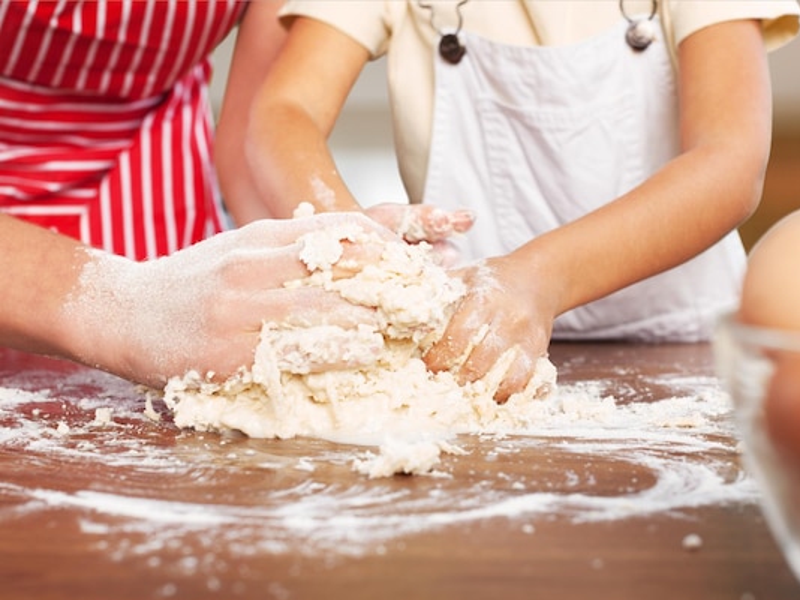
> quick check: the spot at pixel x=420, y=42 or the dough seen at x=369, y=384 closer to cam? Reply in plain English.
Between the spot at pixel x=420, y=42 and the dough seen at x=369, y=384, the one closer to the camera is the dough seen at x=369, y=384.
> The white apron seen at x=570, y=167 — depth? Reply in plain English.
The depth of the white apron seen at x=570, y=167 is 1.045 m.
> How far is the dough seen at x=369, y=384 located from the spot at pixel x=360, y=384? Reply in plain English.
The segment joining the dough seen at x=369, y=384 and the spot at pixel x=360, y=384 has a length of 0.004 m.
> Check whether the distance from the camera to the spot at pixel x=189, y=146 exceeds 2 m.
No
